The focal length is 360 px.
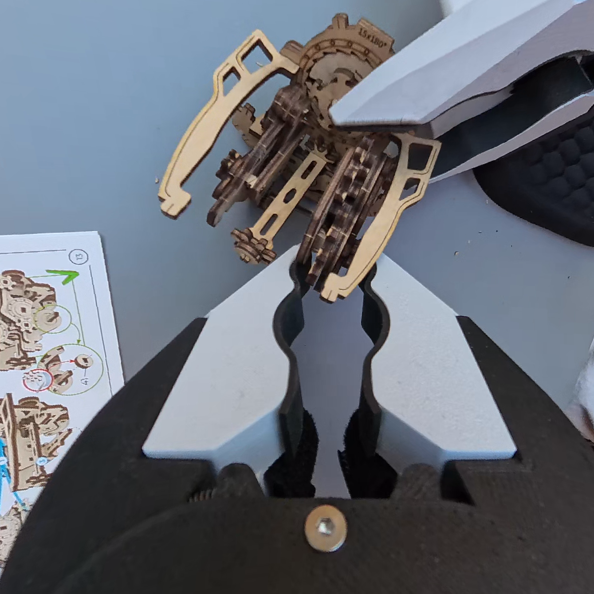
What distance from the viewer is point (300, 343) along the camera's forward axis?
19.5 centimetres

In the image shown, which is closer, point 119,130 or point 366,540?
point 366,540

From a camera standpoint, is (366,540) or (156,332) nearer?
(366,540)

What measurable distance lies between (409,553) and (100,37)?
179 mm

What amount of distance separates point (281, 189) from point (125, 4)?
0.297 ft

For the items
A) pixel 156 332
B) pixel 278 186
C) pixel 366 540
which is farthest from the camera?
pixel 156 332

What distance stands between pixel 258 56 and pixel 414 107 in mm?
87

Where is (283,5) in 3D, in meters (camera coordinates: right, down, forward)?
(-0.005, -0.124, 0.148)

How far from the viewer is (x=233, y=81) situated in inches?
5.80

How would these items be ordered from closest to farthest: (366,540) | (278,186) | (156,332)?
(366,540) < (278,186) < (156,332)

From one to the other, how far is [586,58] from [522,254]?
0.128 meters

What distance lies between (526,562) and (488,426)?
23 millimetres

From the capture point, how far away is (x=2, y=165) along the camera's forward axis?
139 millimetres

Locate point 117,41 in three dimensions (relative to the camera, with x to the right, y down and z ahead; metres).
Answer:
(-0.066, -0.095, 0.137)

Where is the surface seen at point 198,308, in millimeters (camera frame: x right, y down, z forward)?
(-45, 5, 174)

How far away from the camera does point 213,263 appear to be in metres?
0.170

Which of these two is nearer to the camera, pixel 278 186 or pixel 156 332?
pixel 278 186

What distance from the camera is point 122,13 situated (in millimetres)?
135

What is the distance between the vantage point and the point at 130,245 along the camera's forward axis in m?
0.158

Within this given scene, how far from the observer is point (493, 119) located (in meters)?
0.136

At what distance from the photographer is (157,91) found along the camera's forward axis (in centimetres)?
14.5

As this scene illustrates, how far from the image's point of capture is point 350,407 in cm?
21.7

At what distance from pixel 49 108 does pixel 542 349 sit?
32.3 cm
